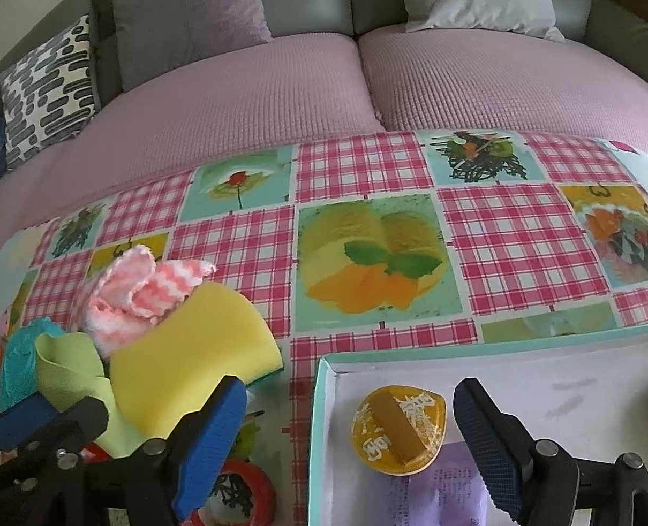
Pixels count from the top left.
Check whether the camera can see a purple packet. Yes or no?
yes
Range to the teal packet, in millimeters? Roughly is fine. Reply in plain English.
I can't spot any teal packet.
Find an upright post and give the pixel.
No upright post in view, so I can't say.
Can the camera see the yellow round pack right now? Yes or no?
yes
